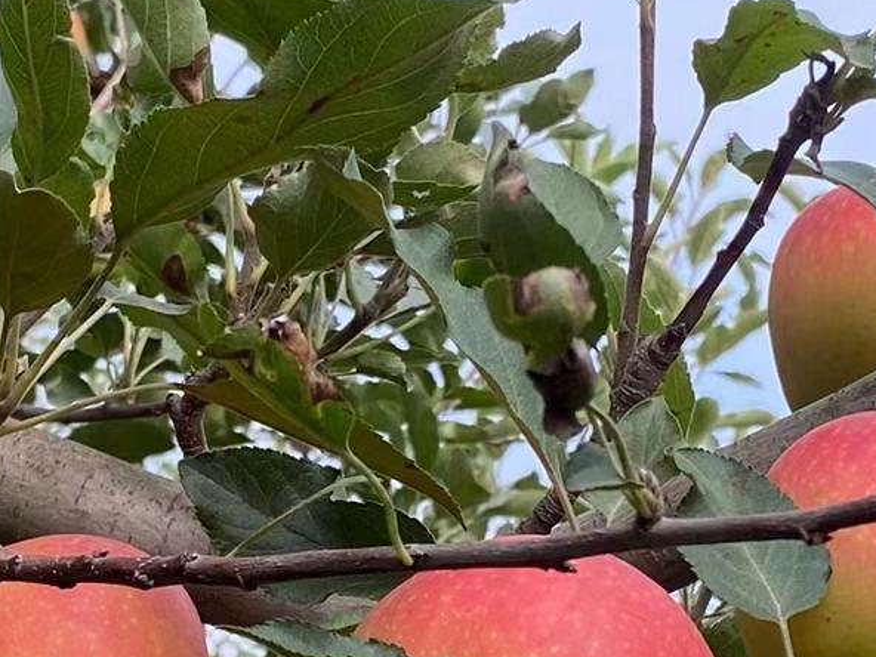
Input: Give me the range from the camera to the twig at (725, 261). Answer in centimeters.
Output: The camera is 53.2 centimeters from the twig at (725, 261).
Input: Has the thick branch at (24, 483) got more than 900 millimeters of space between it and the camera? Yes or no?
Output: no
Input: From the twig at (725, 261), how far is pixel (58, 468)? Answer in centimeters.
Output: Estimated: 18.4 centimeters.
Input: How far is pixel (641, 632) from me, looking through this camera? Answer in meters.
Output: Maybe 0.460 meters.
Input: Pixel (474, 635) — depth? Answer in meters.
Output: About 0.455 meters.
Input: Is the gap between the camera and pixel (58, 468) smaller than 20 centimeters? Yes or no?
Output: no
